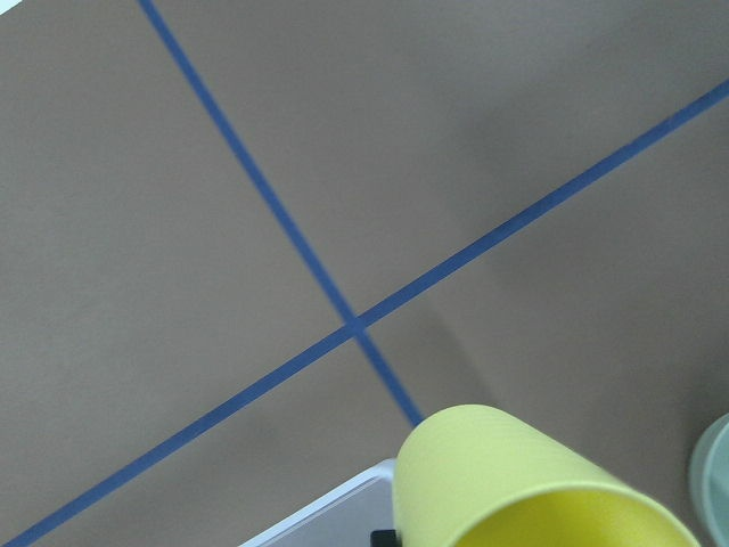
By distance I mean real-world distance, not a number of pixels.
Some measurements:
Measured point to point, the spot at 532,435 and the spot at 407,177 are 228 millimeters apart.
Measured point to point, the spot at 340,185 and the spot at 254,358 are 136 millimeters apart.
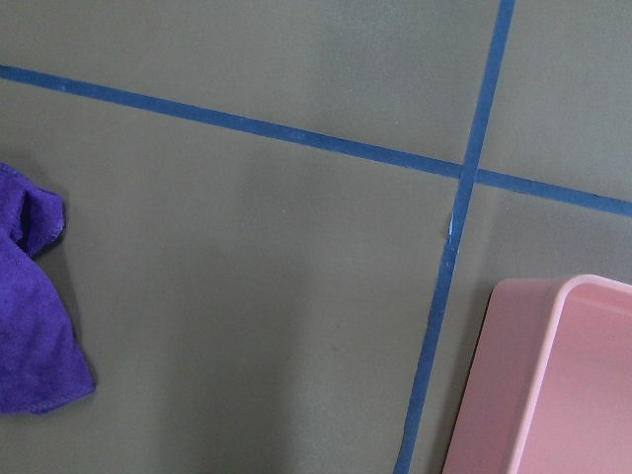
Measured point to point, the spot at 560,164 and the spot at 570,196 are 23 millimeters apart.
Measured point to point, the spot at 187,139 and the spot at 35,132 are 108 millimeters apart.
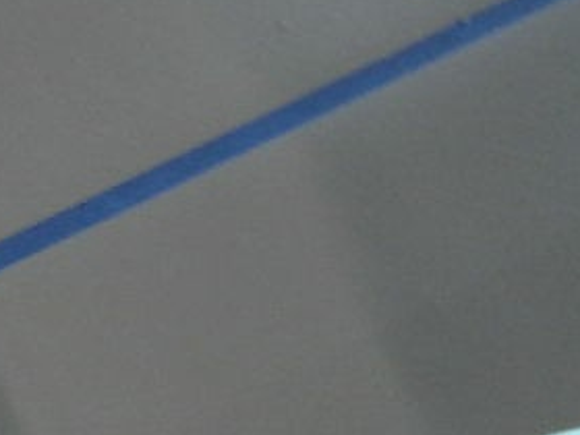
Measured point to point, the spot at 404,344 and the spot at 431,222 are 43 millimeters apart.
Measured point to point, the spot at 311,413 and the spot at 417,239 are 69 millimeters apart.
